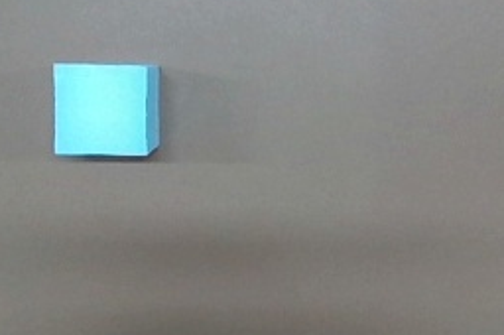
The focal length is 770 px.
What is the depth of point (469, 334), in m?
0.583
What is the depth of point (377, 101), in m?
0.559
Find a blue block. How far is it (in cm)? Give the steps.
Position in the image: (107, 103)
Endpoints: (54, 110), (158, 110)
Size in pixels = 158 - 54 = 104 px
True size: about 7.0 cm
Depth = focal length * true size / size in pixels = 770 * 7.0 / 104 = 51.8 cm
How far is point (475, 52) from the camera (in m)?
0.556
